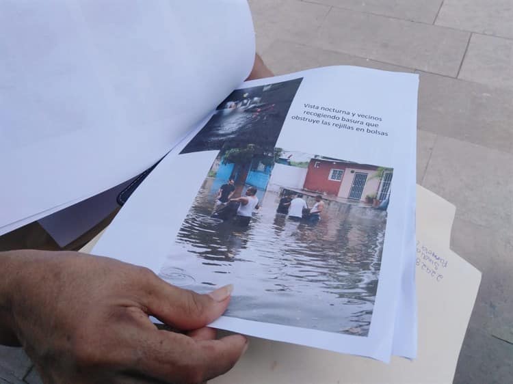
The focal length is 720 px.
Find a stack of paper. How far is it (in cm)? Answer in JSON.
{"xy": [293, 211], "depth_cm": 46.7}
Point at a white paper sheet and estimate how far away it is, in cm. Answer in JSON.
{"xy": [310, 141], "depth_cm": 49.6}
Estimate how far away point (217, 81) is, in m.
0.53
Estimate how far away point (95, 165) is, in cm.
47.4
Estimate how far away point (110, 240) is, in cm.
45.6
